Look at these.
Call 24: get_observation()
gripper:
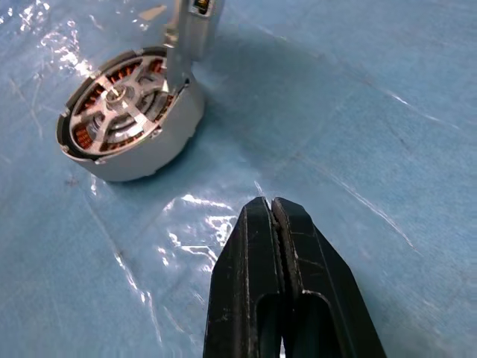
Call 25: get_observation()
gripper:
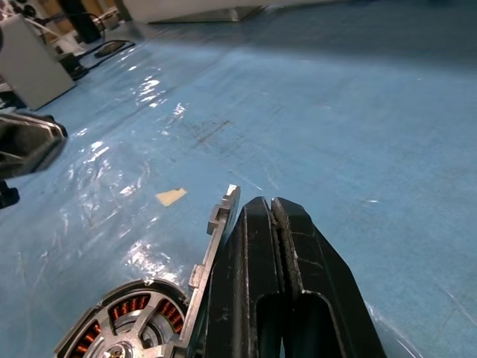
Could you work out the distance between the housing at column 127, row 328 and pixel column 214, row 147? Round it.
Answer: approximately 0.20 m
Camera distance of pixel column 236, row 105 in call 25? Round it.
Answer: approximately 0.37 m
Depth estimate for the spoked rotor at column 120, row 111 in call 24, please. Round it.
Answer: approximately 0.18 m
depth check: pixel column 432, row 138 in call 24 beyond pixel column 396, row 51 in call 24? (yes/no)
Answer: no
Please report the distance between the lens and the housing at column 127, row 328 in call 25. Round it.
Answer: approximately 0.16 m
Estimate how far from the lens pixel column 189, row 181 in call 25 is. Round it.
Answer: approximately 0.29 m
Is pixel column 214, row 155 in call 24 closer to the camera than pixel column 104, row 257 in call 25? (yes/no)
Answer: yes
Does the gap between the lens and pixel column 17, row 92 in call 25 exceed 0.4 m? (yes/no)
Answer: yes
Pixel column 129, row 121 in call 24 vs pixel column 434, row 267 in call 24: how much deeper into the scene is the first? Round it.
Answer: approximately 0.06 m
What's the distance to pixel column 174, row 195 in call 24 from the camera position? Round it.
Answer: approximately 0.18 m
